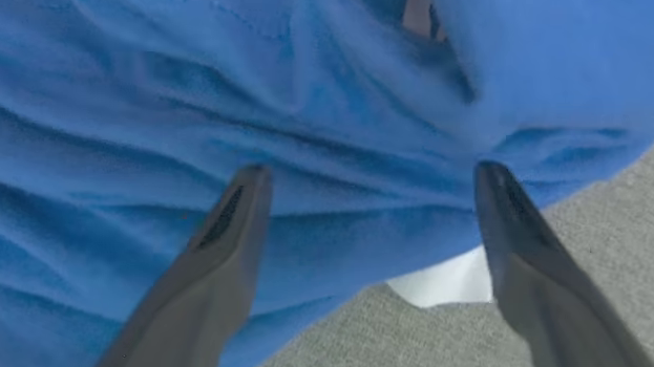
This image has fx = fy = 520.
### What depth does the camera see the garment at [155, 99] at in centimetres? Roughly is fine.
13 centimeters

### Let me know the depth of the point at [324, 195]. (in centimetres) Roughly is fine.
12 centimeters

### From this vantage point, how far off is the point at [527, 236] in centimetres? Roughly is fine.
8 centimeters

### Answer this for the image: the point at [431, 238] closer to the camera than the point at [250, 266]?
no

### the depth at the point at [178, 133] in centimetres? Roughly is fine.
12 centimeters

